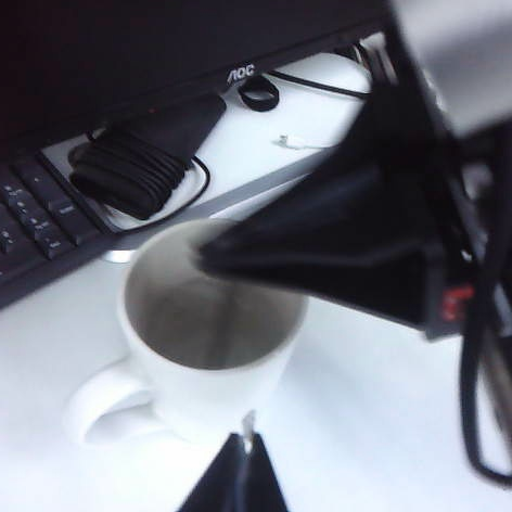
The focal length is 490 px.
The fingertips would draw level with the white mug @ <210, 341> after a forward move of 15.8 centimeters.
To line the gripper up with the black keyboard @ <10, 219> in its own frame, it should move 18.9 centimeters to the left and 6.5 centimeters down.
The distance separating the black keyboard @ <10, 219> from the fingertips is 31.4 centimeters.
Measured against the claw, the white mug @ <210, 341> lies left.
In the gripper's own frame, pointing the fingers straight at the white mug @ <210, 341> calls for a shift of 4.1 centimeters to the left and 10.3 centimeters down.
